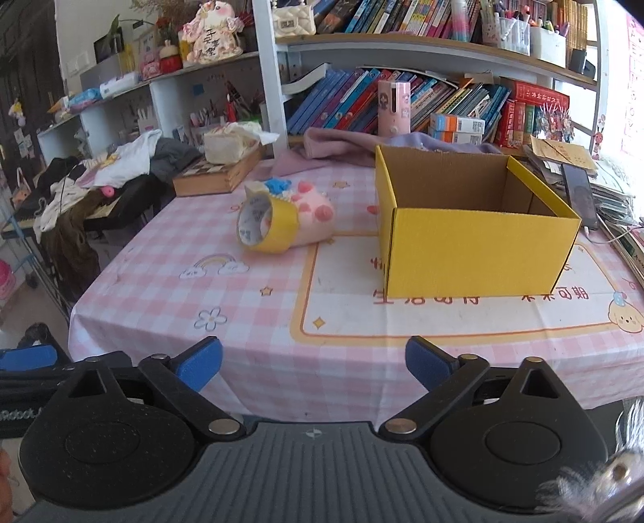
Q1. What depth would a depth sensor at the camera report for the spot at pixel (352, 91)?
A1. Roughly 28.1 inches.

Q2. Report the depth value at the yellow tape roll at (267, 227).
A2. About 16.2 inches.

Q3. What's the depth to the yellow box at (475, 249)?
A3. 11.4 inches.

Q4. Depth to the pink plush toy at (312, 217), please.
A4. That's 15.8 inches.

